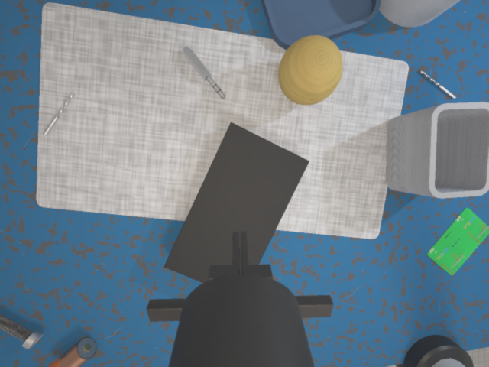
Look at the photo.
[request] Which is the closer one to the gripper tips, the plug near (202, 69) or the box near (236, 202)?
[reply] the box
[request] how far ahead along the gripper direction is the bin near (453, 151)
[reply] 0.126 m
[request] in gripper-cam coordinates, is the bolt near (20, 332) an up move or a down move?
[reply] down
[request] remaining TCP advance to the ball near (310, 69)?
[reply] 0.110 m
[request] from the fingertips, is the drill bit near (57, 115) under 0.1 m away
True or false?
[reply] false
